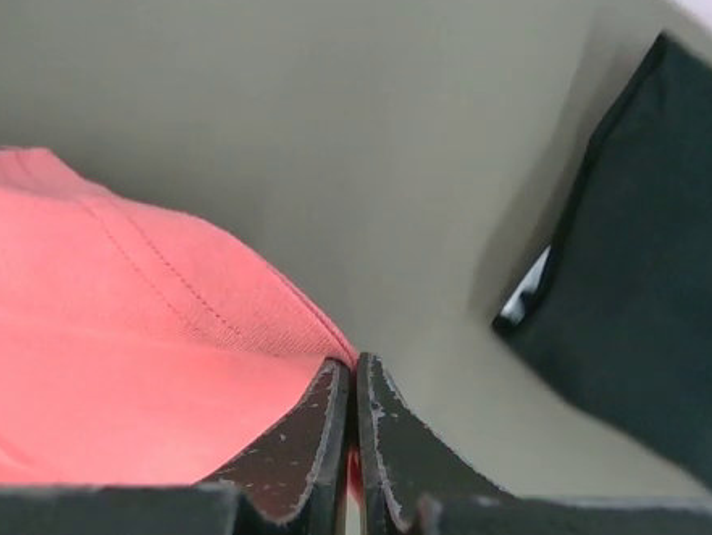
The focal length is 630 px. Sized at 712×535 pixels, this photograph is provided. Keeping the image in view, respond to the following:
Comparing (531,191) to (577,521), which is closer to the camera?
(577,521)

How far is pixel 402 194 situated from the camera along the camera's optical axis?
338 millimetres

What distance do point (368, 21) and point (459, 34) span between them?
5.4 cm

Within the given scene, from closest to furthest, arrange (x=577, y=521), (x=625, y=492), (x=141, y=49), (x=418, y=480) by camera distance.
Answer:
1. (x=577, y=521)
2. (x=418, y=480)
3. (x=141, y=49)
4. (x=625, y=492)

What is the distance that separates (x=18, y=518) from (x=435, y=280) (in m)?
0.318

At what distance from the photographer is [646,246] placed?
1.090 ft

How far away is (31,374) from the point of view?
24.1cm

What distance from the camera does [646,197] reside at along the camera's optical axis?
1.096ft

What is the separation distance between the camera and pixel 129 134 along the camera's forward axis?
289 millimetres

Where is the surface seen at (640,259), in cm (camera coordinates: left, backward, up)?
(-15.0, -33.0, 0.4)

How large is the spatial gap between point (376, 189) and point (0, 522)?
307mm

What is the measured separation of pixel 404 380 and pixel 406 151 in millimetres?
123

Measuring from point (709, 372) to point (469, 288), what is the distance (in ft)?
0.476

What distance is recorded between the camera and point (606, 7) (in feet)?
1.281

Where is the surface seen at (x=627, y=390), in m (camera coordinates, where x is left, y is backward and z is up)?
(-0.146, -0.335, -0.066)

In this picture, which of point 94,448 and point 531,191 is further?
point 531,191

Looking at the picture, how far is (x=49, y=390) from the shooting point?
242 millimetres

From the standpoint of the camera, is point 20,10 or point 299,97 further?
point 299,97

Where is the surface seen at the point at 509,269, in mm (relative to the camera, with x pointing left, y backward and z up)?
(-88, -362, -1)

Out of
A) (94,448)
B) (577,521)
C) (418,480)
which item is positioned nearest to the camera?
(577,521)

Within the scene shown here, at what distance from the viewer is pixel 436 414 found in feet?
1.129

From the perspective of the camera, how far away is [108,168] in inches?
11.26

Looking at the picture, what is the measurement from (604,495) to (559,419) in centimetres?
6.2
